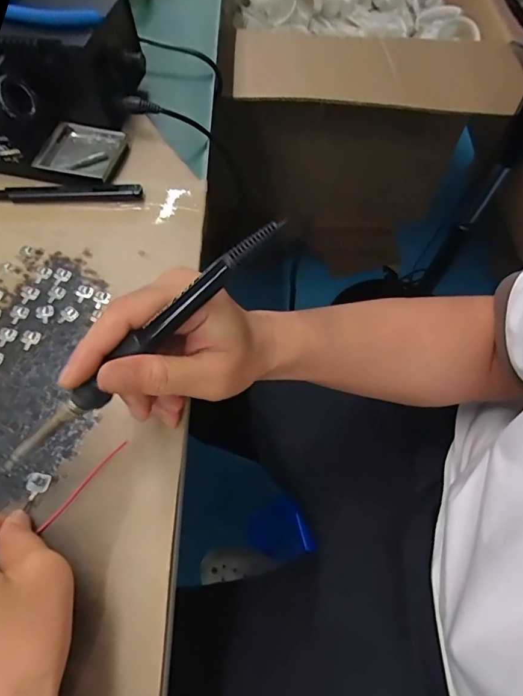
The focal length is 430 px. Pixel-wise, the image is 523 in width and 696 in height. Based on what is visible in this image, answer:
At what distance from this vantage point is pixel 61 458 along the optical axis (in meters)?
0.28

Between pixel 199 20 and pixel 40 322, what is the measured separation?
52.1cm

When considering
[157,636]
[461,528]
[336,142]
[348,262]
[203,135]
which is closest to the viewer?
[157,636]

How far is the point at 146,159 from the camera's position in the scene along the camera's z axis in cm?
42.7

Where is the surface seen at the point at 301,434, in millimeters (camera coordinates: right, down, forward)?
(48, 106, 522)

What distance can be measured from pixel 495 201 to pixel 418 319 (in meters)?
0.87

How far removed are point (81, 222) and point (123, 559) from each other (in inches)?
10.87

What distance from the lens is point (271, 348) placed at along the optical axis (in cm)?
28.7

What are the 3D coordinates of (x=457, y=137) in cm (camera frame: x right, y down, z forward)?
(43.6, -46.8, 95.0)

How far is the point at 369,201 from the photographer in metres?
1.18

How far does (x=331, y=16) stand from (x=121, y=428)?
1154 mm

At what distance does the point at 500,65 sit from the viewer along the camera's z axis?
2.549 ft

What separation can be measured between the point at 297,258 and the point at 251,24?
638 mm

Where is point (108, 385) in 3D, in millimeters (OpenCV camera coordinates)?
(-76, 19, 214)

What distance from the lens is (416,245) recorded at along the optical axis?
1335 mm

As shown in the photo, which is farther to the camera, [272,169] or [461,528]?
[272,169]

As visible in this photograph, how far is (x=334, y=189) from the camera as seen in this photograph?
1.14 meters

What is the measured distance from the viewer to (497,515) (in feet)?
0.93

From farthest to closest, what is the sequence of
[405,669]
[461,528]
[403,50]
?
1. [403,50]
2. [405,669]
3. [461,528]

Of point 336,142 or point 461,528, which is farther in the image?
point 336,142

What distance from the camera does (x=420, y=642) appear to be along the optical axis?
1.160 feet

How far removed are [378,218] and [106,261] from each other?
3.422ft

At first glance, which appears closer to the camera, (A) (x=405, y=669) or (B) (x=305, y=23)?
(A) (x=405, y=669)
